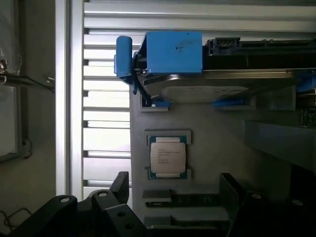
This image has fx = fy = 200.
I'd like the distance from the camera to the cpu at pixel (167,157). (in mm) I'd say 234 mm.
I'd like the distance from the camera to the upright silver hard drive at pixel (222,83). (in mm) I'd say 116 mm.
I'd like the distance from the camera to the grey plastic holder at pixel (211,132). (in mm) I'd say 245 mm.
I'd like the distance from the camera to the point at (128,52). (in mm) I'd say 86 mm.
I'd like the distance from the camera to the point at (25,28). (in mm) I'd say 1033 mm.
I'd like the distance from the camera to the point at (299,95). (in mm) I'd say 203 mm.
